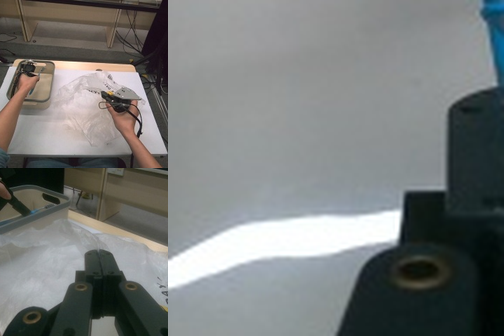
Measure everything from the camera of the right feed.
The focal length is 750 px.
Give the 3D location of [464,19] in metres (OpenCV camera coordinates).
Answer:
(0.029, -0.033, 0.163)

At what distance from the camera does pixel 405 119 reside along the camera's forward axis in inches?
6.27

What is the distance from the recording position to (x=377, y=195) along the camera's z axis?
0.16 m

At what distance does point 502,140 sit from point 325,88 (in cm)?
8.2

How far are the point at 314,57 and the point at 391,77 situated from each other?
0.68 inches

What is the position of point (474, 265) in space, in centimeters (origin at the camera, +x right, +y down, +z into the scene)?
(1.3, 0.9, 7.1)

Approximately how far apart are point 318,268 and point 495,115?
0.07 m

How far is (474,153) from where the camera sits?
8.4 centimetres

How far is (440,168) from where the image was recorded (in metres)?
0.15

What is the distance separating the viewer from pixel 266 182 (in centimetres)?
16.0

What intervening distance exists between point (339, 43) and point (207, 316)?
62 millimetres

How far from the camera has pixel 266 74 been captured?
0.17 m

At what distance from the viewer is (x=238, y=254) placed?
157mm

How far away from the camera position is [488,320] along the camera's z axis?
0.07 metres

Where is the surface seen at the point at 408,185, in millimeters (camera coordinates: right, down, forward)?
(15, 3, 155)

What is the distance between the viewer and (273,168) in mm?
161
